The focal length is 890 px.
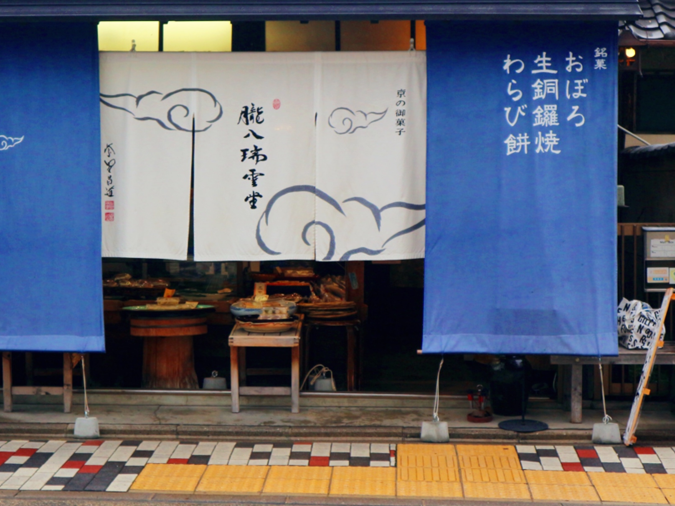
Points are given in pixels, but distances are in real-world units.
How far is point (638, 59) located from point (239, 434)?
21.3ft

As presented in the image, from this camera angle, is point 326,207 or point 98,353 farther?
point 98,353

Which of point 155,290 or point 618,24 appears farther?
point 155,290

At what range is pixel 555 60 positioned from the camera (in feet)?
30.7

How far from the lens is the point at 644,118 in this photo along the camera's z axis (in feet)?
38.5

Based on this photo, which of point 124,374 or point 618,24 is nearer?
point 618,24

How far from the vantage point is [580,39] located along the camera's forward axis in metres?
9.33

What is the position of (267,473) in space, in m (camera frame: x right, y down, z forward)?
(-0.69, 2.17, 8.77)

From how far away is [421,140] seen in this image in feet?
31.6

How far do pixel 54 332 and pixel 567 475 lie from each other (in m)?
5.50

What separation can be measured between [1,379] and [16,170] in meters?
3.01

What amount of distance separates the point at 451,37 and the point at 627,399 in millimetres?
4718

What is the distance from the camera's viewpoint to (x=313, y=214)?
31.4 feet

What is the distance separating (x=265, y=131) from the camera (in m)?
9.54

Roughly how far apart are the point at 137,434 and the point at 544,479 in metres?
4.32

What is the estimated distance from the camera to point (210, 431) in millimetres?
9779

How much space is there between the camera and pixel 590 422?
10008 mm

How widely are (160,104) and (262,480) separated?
4130mm

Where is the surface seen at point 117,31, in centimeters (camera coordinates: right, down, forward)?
(-262, -264, 1035)

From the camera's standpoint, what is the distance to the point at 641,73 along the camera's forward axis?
36.4 ft

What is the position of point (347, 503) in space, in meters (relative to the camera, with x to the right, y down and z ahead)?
(0.09, 2.26, 8.08)
